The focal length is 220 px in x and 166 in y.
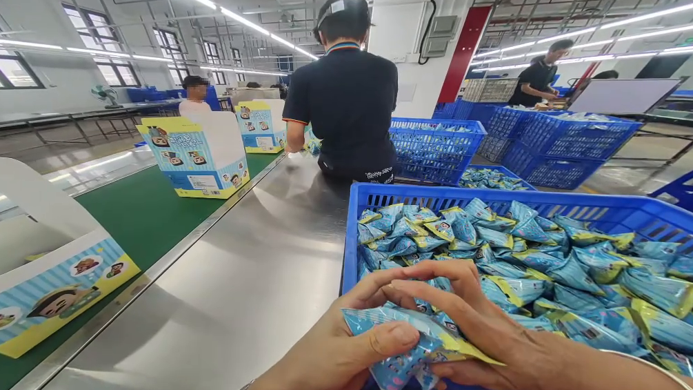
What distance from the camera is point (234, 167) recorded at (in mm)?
744

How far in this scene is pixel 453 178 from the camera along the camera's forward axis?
4.413ft

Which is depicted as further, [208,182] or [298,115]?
[298,115]

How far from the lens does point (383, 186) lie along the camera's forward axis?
587 millimetres

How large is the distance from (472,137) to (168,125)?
4.252 feet

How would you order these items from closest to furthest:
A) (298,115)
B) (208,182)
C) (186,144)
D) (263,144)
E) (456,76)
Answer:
(186,144), (208,182), (298,115), (263,144), (456,76)

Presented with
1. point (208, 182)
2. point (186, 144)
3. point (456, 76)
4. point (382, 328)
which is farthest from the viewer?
point (456, 76)

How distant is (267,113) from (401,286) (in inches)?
45.44

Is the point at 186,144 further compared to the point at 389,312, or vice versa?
the point at 186,144

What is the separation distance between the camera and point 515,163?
8.212 feet

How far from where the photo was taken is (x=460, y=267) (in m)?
0.218

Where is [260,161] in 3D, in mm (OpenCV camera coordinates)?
(-514, -266, 1209)

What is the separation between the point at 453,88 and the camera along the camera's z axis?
219.6 centimetres

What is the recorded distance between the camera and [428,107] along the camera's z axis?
2.246 meters

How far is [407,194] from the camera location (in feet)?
1.970

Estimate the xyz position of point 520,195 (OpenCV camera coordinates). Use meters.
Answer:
(0.411, -0.001, 0.596)

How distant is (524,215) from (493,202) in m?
0.067

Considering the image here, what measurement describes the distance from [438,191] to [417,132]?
77.2cm

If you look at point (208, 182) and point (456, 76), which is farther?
point (456, 76)

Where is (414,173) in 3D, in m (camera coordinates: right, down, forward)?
(0.396, -0.174, 1.367)

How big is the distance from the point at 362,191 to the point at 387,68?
593 mm

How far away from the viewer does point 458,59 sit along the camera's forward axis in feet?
6.271

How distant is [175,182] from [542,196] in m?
1.070
